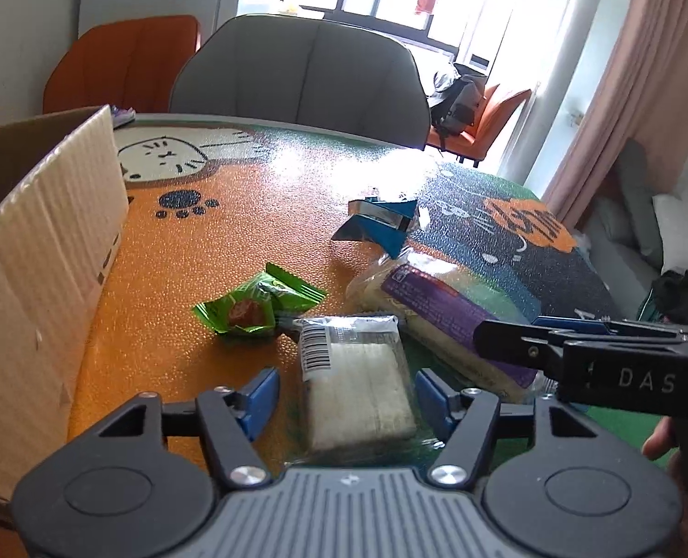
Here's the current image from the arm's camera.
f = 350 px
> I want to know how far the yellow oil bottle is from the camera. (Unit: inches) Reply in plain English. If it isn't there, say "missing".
missing
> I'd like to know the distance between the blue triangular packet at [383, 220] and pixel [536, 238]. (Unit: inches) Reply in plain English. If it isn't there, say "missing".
Straight line: 9.5 inches.
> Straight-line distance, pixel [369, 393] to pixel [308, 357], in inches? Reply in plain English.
Roughly 1.2 inches.
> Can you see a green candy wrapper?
yes
